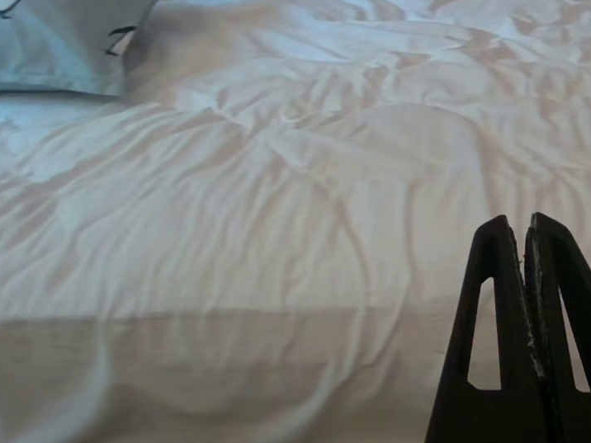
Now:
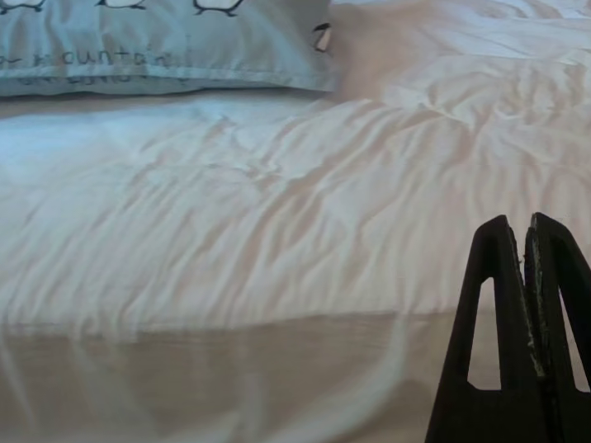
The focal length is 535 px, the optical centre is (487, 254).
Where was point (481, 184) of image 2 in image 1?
[214, 189]
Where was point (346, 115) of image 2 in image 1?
[121, 119]
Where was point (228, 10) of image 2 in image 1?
[2, 12]
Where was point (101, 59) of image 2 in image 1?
out of view
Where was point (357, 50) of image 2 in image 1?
[175, 53]
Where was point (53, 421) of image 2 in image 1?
out of view
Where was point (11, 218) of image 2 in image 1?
out of view
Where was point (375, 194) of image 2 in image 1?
[110, 199]
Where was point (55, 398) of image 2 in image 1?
out of view
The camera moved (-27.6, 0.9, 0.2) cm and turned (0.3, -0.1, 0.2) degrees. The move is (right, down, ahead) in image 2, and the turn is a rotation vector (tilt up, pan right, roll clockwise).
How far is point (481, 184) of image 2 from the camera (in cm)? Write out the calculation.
In image 1: (214, 189)
Lens distortion: small
Corrected for the turn = (214, 189) rotated by (-0.3, 0.1, -0.2) degrees = (215, 193)
Parallax in x = 215 − 481 = -266 px
Pixels from centre = 215 − 487 = -272 px
Depth = (focal length × move right − pixels from centre × move ahead) / parallax = (535 × (-27.6) − (-272) × 0.2) / (-266) = (-14766 − (-54.4)) / (-266) = -14711.6 / (-266) = 55.3 cm
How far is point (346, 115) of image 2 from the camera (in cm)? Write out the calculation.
In image 1: (121, 119)
Lens distortion: small
Corrected for the turn = (121, 119) rotated by (-0.3, 0.1, -0.2) degrees = (122, 123)
Parallax in x = 122 − 346 = -224 px
Pixels from centre = 122 − 487 = -365 px
Depth = (focal length × move right − pixels from centre × move ahead) / parallax = (535 × (-27.6) − (-365) × 0.2) / (-224) = (-14766 − (-73)) / (-224) = -14693 / (-224) = 65.6 cm
